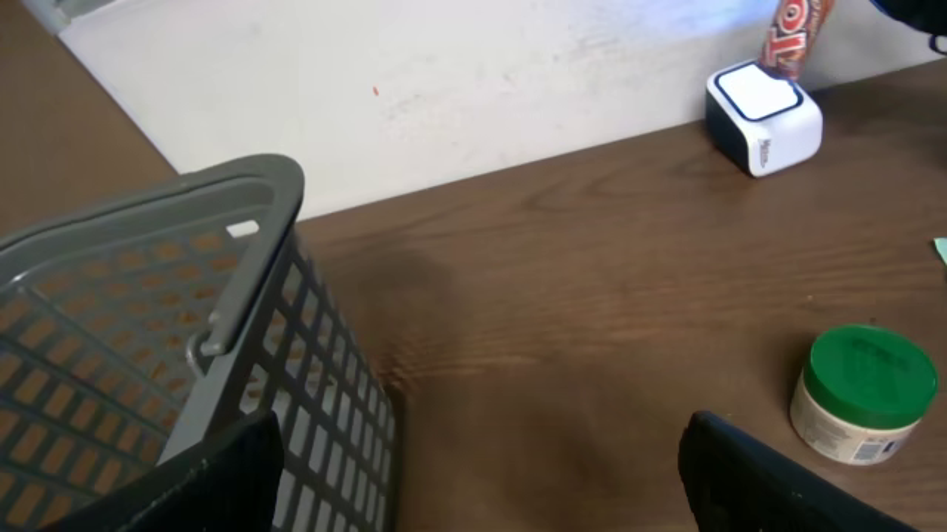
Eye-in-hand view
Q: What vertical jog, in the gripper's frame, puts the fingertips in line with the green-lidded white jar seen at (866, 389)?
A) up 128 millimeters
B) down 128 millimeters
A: B
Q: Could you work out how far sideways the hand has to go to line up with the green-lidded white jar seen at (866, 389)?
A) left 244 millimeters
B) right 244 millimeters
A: B
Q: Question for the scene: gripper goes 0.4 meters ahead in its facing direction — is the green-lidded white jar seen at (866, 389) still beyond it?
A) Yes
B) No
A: B
